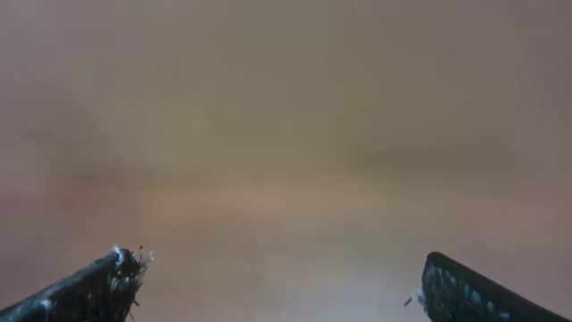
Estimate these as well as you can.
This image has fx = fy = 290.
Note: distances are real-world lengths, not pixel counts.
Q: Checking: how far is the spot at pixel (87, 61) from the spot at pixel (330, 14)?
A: 0.295m
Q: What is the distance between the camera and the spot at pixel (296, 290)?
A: 0.298m
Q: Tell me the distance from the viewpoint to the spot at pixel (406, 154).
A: 0.367m
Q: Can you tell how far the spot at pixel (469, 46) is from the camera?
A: 0.260m
